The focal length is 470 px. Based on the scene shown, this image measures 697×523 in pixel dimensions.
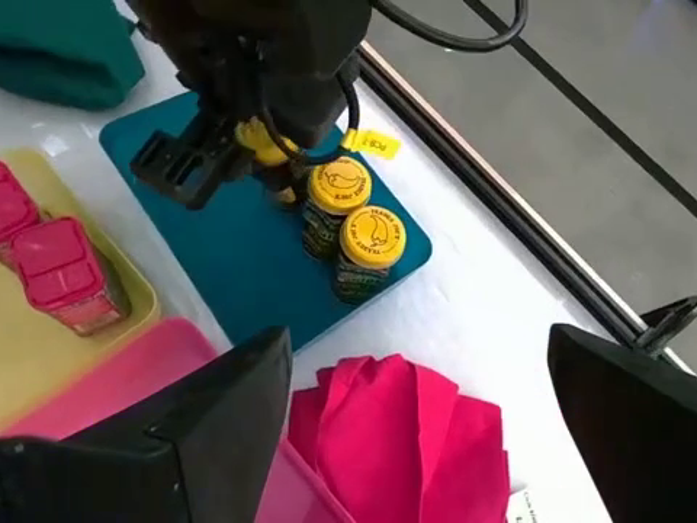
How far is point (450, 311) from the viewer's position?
46.3 centimetres

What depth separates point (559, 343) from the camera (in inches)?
3.84

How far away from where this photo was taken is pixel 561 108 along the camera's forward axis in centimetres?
178.2

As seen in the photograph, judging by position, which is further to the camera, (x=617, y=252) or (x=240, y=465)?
(x=617, y=252)

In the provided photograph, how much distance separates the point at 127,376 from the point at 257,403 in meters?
0.338

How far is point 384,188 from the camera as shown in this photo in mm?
428

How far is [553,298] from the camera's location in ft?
1.586

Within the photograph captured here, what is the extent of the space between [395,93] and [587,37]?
189.0cm

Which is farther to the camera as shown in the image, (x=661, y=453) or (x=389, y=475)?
(x=389, y=475)

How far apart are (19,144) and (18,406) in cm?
24.8

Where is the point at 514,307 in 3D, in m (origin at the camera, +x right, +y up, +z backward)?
(0.170, -0.047, -0.474)

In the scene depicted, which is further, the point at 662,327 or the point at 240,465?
the point at 662,327

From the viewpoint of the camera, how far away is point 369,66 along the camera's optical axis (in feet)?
1.828

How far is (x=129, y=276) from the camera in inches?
15.11

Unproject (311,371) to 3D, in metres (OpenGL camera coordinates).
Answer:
(-0.032, -0.097, -0.423)

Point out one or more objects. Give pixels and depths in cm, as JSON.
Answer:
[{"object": "pink cloth", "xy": [401, 414], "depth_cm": 38.4}]

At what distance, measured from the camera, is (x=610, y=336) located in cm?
47.6

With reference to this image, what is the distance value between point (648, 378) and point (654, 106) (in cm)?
224.8
